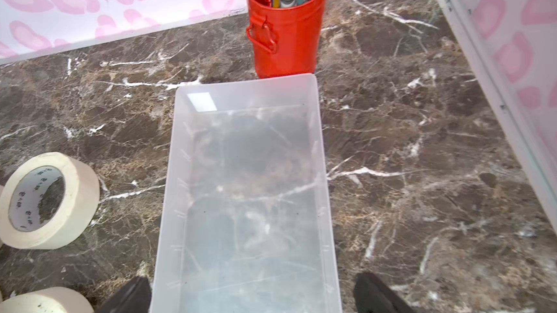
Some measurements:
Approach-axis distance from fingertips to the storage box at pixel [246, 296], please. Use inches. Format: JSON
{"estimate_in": 3.7}
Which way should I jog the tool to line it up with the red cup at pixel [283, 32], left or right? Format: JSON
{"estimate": "right"}
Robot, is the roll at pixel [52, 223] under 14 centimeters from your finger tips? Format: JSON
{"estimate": false}
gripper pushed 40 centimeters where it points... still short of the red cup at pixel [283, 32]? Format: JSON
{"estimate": false}
